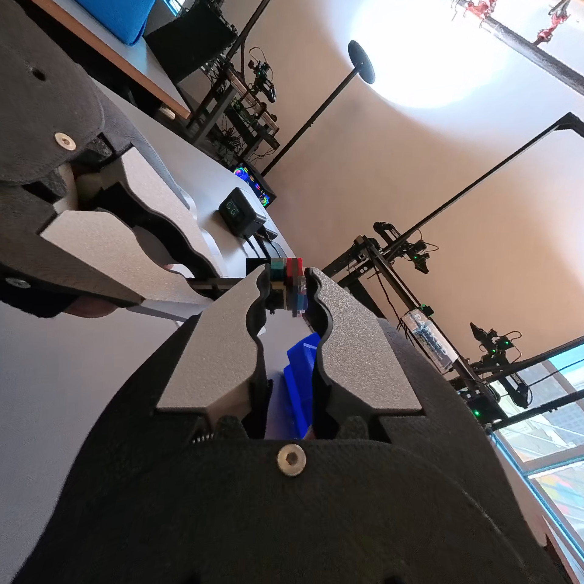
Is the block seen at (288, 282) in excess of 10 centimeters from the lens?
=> yes
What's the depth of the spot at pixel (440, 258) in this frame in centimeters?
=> 229 centimeters
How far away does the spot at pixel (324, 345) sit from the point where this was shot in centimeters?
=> 8 centimeters
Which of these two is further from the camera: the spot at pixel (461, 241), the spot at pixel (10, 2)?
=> the spot at pixel (461, 241)
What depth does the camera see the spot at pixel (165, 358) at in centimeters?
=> 8 centimeters
